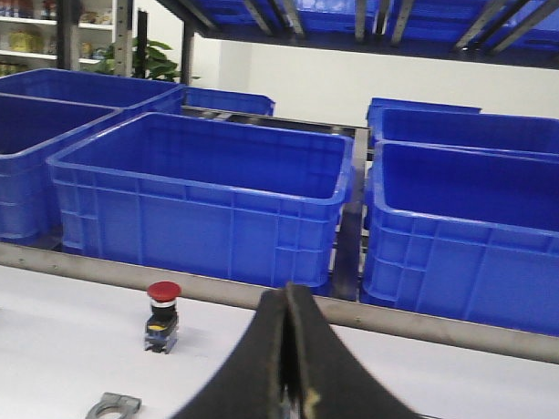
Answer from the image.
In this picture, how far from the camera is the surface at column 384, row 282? Its depth is about 61.8 centimetres.
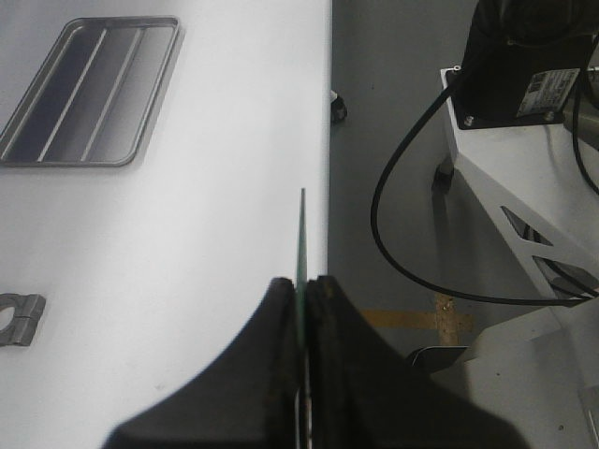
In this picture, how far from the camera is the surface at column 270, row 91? Its depth is about 48.4 centimetres.
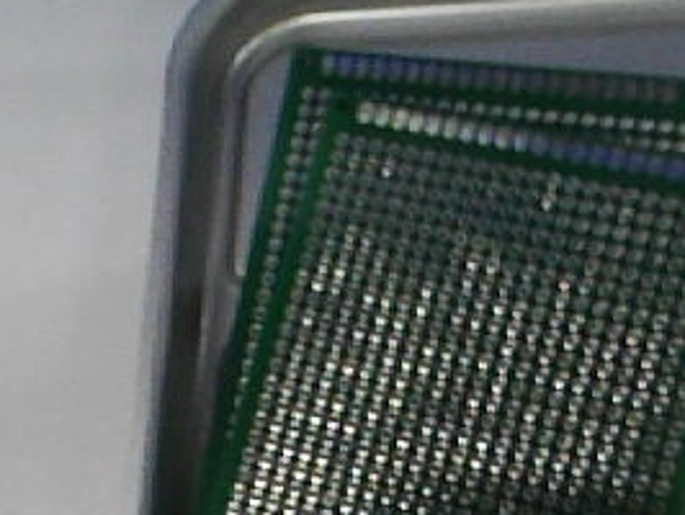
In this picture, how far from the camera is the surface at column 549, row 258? Its depth is about 17.1 centimetres.
